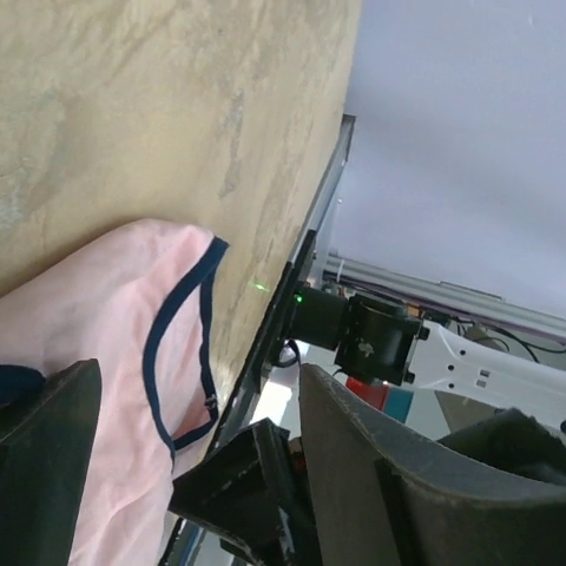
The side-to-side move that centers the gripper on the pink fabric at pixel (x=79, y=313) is 1.3 inches left.
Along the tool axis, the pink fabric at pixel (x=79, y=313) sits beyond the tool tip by 0.3 inches.
